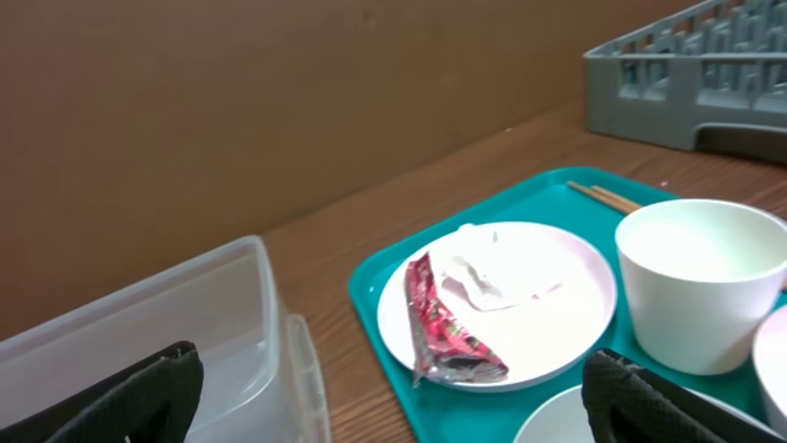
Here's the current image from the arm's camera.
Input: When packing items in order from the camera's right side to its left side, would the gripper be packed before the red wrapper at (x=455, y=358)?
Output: no
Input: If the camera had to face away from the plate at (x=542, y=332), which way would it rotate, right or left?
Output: left
